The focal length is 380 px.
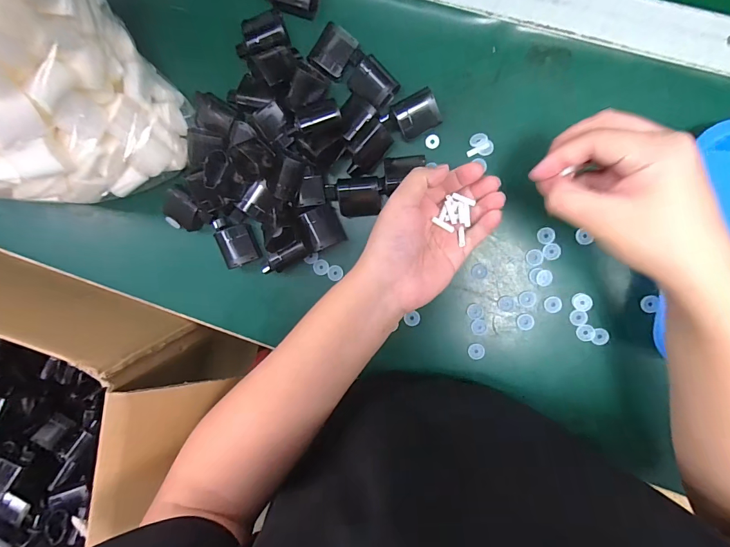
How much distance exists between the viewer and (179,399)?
349 millimetres

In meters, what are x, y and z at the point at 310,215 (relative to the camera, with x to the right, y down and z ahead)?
(-0.058, -0.062, 0.399)

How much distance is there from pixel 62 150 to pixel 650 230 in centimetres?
44.2

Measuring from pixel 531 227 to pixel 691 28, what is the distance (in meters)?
0.22

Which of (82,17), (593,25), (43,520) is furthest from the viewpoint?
(43,520)

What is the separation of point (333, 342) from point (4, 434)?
520 mm

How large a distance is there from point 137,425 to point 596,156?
0.42 m

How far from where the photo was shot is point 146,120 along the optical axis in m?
0.36

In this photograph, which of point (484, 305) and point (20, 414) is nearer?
point (484, 305)

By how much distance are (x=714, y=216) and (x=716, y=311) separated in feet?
0.20

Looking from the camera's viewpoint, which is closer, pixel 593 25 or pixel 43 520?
pixel 593 25

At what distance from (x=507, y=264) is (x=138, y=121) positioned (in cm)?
38.7

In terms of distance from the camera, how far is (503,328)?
397 mm

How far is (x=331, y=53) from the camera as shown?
0.37m

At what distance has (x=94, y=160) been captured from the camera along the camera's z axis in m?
0.33

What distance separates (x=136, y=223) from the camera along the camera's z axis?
0.44 meters

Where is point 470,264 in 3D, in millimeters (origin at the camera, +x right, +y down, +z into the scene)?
(111, -10, 395)

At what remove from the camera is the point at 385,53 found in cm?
38.4

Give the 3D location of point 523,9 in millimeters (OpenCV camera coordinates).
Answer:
(153, -254, 362)

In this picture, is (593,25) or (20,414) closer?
(593,25)

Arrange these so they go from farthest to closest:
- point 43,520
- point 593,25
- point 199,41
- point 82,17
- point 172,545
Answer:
1. point 43,520
2. point 199,41
3. point 593,25
4. point 82,17
5. point 172,545

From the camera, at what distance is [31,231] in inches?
18.30

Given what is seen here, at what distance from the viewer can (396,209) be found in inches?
11.94
